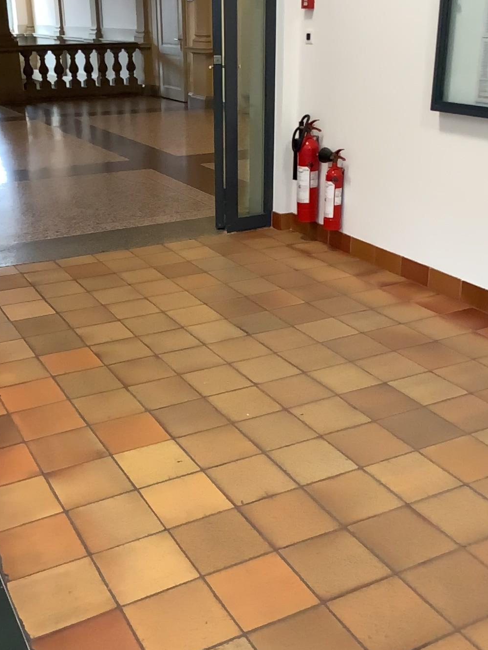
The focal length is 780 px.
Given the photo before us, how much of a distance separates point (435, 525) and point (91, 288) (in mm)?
2613

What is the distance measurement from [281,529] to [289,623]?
0.41 metres

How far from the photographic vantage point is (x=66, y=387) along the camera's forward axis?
3.29 meters

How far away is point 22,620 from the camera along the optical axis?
6.66 feet

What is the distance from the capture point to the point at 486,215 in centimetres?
405

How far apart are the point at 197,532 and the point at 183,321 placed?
1.75 m

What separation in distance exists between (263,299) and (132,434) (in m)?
1.57

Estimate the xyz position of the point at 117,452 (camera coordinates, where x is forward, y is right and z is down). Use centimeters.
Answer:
(282, -46, 47)

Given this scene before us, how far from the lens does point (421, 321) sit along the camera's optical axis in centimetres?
403

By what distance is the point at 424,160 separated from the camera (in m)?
4.37

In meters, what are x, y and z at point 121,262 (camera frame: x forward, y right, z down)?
(4.85, -0.77, -0.39)

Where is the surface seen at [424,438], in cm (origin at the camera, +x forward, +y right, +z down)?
(295, 68, 43)

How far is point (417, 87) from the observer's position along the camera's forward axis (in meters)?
4.30

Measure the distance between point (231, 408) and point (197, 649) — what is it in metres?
1.29

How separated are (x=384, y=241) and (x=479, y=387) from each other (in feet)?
5.52

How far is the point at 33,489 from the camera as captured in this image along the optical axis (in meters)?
2.60

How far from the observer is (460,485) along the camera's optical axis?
265 centimetres

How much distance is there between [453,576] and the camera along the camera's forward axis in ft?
7.26
